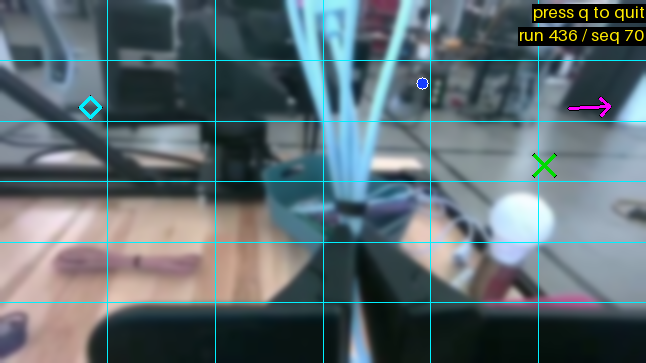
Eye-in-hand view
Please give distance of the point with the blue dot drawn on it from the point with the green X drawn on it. 171 centimeters
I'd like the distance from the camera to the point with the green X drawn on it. 341 centimeters
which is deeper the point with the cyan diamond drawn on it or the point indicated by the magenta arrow the point indicated by the magenta arrow
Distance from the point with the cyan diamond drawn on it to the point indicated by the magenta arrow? 622 centimeters
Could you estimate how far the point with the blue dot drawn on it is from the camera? 420 centimeters
